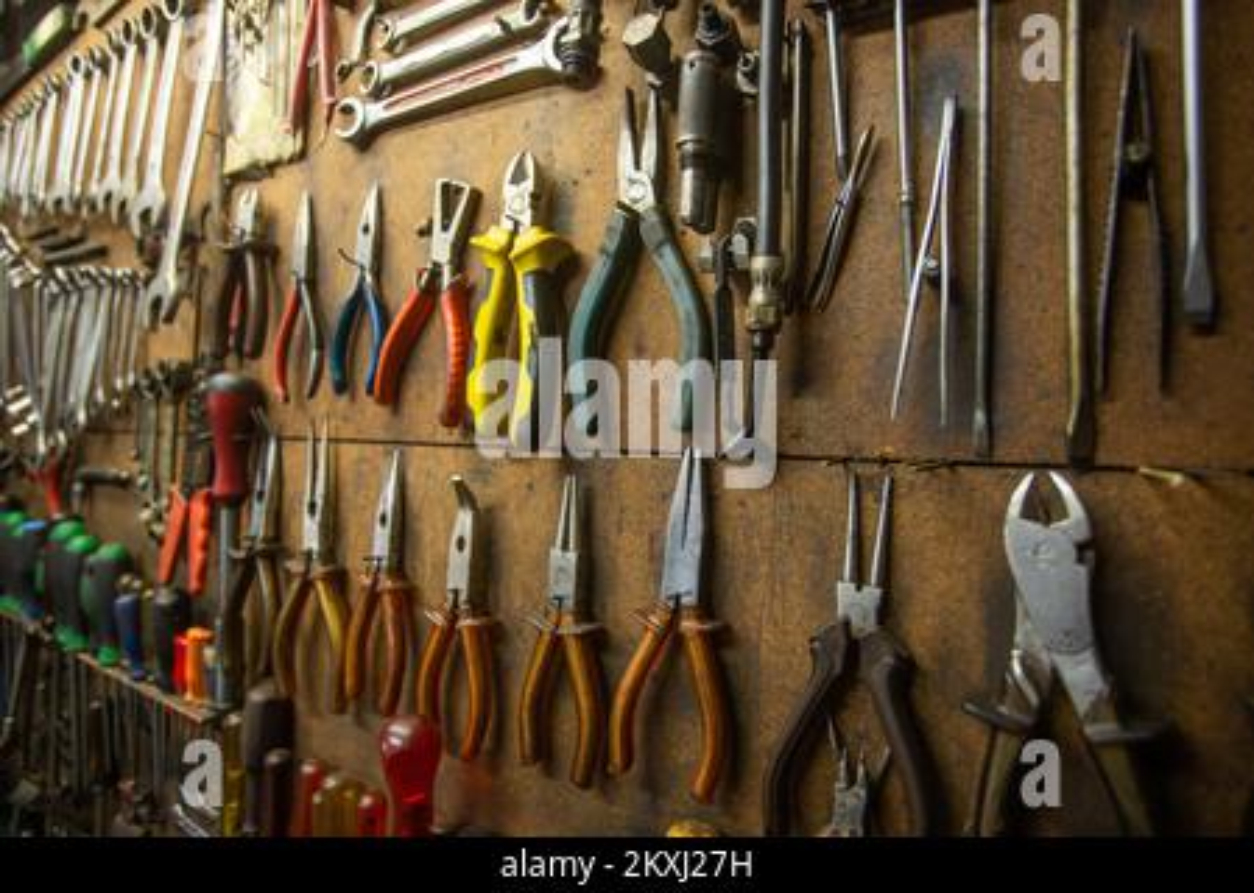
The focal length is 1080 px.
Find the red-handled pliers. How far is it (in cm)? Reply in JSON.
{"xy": [425, 299], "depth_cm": 76.1}
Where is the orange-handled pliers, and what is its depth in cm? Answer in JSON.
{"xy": [459, 626], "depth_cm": 71.3}
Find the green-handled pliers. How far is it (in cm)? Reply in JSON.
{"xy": [624, 255], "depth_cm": 65.4}
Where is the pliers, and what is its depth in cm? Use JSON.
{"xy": [1054, 657], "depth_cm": 51.1}
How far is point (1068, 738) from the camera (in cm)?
51.9
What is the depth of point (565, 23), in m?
0.683
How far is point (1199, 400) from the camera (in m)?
0.499
